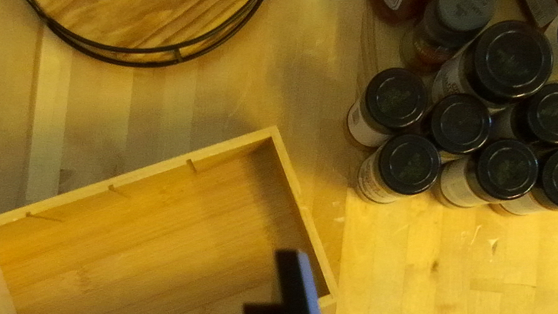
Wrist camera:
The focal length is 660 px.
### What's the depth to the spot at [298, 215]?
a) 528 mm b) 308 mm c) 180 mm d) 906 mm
a)

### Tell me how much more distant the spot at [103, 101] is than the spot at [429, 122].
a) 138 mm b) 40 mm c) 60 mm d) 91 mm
d)

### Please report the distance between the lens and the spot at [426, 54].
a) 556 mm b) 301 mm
a)

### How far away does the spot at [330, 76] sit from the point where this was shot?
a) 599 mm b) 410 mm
a)

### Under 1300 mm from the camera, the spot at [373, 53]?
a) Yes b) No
a)

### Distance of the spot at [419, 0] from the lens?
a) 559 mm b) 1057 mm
a)

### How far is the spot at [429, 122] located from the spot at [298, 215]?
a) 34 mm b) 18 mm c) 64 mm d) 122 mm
d)

